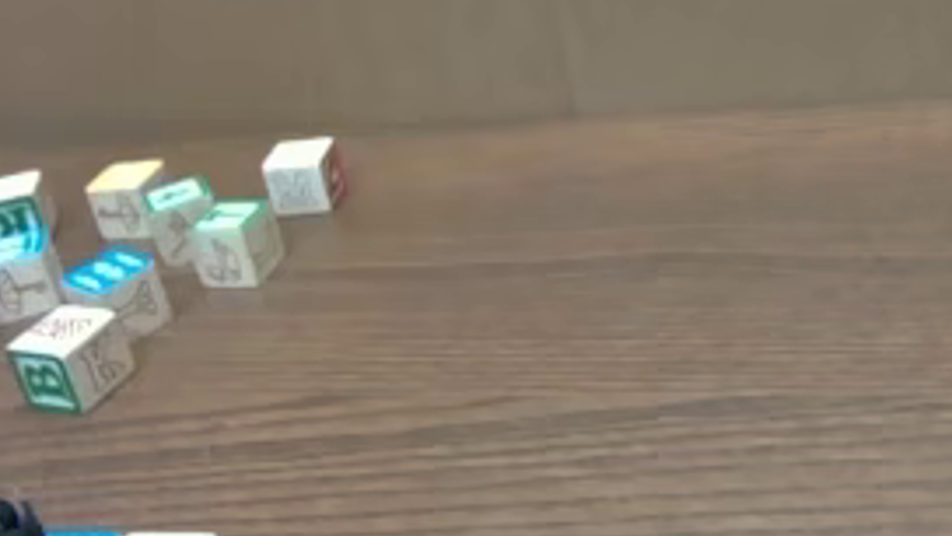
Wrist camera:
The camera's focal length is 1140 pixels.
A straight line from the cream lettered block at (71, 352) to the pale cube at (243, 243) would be 0.09 meters long.
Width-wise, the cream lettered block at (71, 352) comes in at 0.04 meters.
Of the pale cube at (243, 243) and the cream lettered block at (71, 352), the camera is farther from the pale cube.
